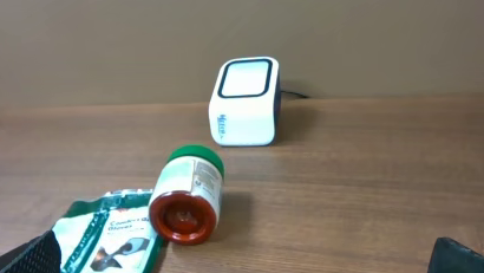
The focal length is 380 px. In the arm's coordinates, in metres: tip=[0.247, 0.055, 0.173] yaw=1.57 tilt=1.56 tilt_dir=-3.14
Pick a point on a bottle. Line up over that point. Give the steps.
Bottle: at (185, 197)
Spot straight below the gripper: below the picture
Gap right in the picture ≈ -0.072 m
Gap up in the picture ≈ 0.201 m
Picture right, in the arm's axes = (cos(yaw), sin(yaw)) = (cos(1.57), sin(1.57)) = (0.001, 1.000)
Picture up, in the arm's axes = (-sin(yaw), cos(yaw)) = (-1.000, 0.001)
Move = gap right × picture right + gap up × picture up = -0.072 × (0.001, 1.000) + 0.201 × (-1.000, 0.001) = (-0.201, -0.072) m
Goal = tip + move = (0.247, 0.055) + (-0.201, -0.072) = (0.046, -0.017) m
Distance to move = √((-0.201)² + (-0.072)²) = 0.214 m
Already lined up (within 0.02 m)? 0.214 ≥ 0.02, so no
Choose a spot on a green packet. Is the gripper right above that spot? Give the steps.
Green packet: at (110, 241)
Spot straight below the gripper: below the picture
Gap right in the picture ≈ -0.154 m
Gap up in the picture ≈ 0.202 m
Picture right, in the arm's axes = (cos(yaw), sin(yaw)) = (cos(1.57), sin(1.57)) = (0.001, 1.000)
Picture up, in the arm's axes = (-sin(yaw), cos(yaw)) = (-1.000, 0.001)
Move = gap right × picture right + gap up × picture up = -0.154 × (0.001, 1.000) + 0.202 × (-1.000, 0.001) = (-0.202, -0.154) m
Goal = tip + move = (0.247, 0.055) + (-0.202, -0.154) = (0.045, -0.099) m
Distance to move = √((-0.202)² + (-0.154)²) = 0.254 m
Lined up (within 0.02 m)? 0.254 ≥ 0.02, so no
